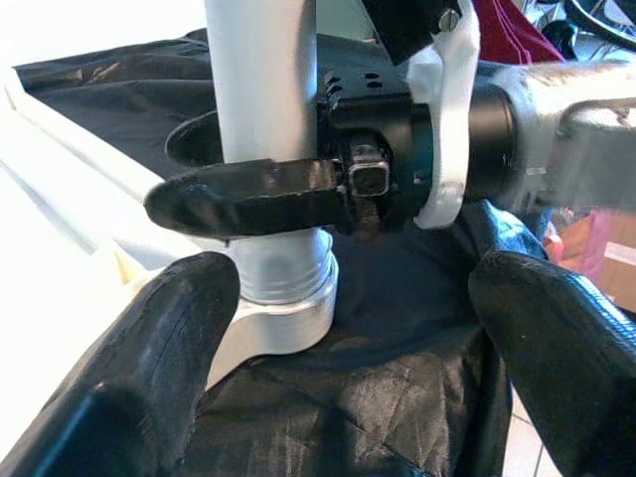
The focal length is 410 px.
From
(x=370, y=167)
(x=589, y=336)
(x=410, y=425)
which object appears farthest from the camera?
(x=410, y=425)

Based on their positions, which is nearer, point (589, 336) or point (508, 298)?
point (589, 336)

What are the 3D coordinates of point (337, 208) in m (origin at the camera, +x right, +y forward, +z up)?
(0.005, 0.129, 0.009)

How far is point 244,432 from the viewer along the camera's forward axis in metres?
0.179

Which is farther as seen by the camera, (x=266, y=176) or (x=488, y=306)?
(x=266, y=176)

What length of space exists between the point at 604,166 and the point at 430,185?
5.7 cm

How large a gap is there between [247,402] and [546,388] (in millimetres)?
146

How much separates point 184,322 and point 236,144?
0.276ft

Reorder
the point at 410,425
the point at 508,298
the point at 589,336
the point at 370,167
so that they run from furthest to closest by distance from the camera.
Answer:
the point at 410,425
the point at 370,167
the point at 508,298
the point at 589,336

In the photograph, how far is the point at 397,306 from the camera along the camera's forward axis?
22.8 centimetres

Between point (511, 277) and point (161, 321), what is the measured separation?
69mm

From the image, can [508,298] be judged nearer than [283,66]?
Yes

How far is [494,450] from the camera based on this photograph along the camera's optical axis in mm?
178

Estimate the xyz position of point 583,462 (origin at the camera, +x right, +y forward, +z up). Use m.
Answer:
(0.042, 0.065, -0.037)

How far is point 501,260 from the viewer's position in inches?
3.60

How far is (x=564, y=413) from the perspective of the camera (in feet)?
0.226

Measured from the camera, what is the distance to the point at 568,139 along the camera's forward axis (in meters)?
0.129

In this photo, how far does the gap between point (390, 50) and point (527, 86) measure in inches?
2.01

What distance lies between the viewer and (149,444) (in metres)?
0.060

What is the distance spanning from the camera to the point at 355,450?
17.1 cm

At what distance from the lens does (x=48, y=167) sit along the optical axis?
0.945ft

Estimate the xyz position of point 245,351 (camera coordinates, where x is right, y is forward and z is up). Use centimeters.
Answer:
(-3.7, 19.4, -5.6)
